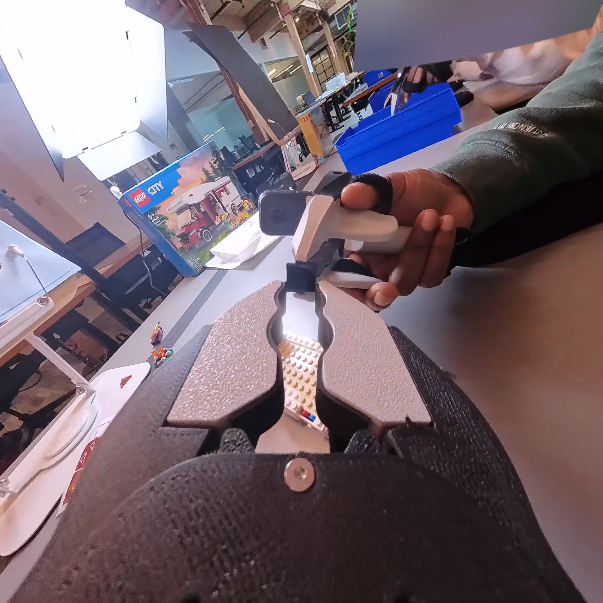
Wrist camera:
how far away is the spot at pixel (460, 247) from the camera in this shot
Give it in centimetres. Round it.
Around 25 cm
how far away is the spot at pixel (160, 274) from the camera in this shot
Give it in centimetres. Round it.
Around 212 cm
how far away is the spot at pixel (260, 392) from the camera in this shot
Give it in centimetres. Round it.
Around 7 cm
how far away is the spot at pixel (584, 565) from the camera in this shot
Give it in centimetres. Round it.
Around 10 cm
how far away is the spot at pixel (592, 495) from the camera in this shot
Give it in centimetres. Round it.
Around 12 cm
how far away is the spot at pixel (329, 95) from the camera in this shot
Give it in centimetres. Round it.
Around 339 cm
